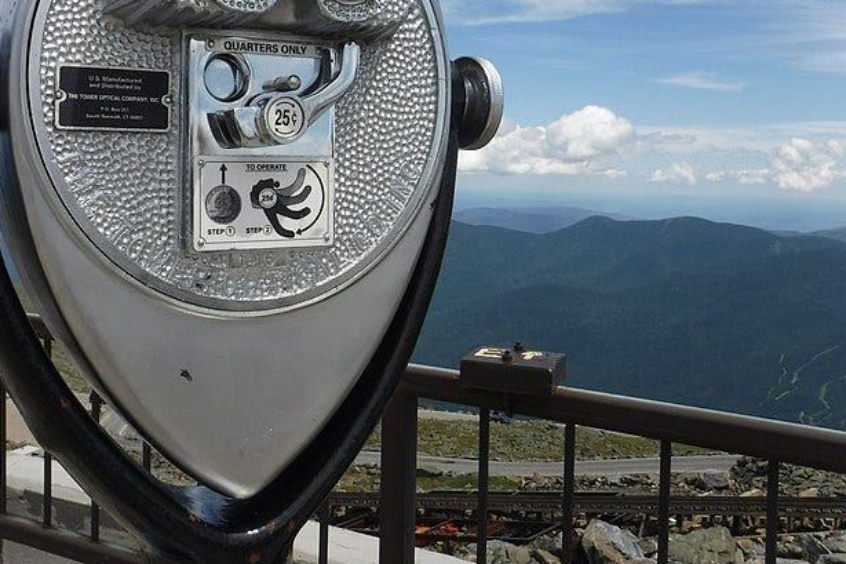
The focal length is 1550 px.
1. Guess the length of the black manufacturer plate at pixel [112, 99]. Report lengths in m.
0.1 m
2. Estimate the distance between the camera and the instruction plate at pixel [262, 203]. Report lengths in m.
1.4 m
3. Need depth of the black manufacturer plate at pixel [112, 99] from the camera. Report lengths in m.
1.4 m
